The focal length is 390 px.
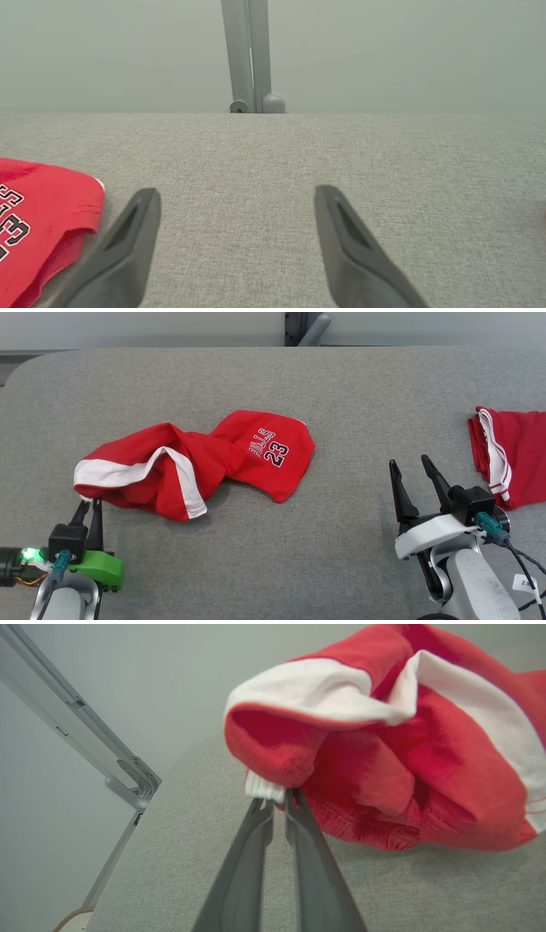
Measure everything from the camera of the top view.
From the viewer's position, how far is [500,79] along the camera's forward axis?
2.018 feet

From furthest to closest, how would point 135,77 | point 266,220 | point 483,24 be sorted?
1. point 135,77
2. point 483,24
3. point 266,220

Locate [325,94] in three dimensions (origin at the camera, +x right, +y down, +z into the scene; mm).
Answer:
(86, -99, 664)

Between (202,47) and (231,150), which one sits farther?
(202,47)

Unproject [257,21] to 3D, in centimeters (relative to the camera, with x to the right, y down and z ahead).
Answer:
(-2.3, -20.5, 61.1)

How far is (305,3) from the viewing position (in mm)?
589

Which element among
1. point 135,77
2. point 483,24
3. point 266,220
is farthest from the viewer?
point 135,77

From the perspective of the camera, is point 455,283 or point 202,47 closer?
point 455,283

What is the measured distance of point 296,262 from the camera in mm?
212

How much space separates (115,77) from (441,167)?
580mm

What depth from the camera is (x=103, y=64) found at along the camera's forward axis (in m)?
0.667

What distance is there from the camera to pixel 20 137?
0.351m

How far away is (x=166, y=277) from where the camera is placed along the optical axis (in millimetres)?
204

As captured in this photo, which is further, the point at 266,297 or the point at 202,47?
the point at 202,47

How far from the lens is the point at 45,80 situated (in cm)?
69.7

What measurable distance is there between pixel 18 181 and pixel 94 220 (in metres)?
0.069

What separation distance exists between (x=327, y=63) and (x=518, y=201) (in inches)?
16.67

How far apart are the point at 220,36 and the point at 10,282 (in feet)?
1.660

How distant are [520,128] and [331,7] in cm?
34.2

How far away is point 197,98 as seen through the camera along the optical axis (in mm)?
688

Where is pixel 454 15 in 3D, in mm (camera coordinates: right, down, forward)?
(248, -191, 574)

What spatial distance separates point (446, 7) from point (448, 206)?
41.8 centimetres

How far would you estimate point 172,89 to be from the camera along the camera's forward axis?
68.3 centimetres
